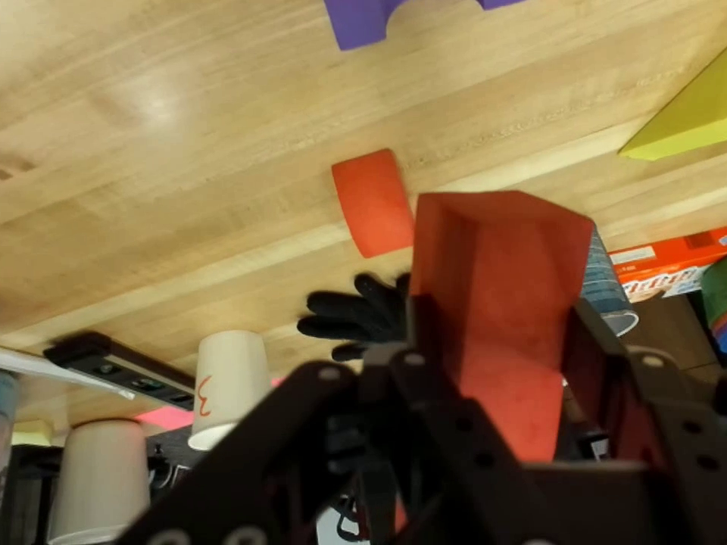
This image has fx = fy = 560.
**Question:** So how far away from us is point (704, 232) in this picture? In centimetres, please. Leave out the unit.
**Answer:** 49.5

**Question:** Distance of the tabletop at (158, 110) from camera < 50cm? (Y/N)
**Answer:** Y

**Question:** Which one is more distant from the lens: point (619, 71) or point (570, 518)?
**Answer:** point (619, 71)

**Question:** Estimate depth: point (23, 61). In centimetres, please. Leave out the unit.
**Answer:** 23.4

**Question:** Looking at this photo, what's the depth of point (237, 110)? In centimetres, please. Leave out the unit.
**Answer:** 27.6

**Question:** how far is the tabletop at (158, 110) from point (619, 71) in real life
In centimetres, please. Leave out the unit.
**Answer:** 24.0

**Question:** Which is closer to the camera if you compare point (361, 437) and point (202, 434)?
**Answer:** point (361, 437)

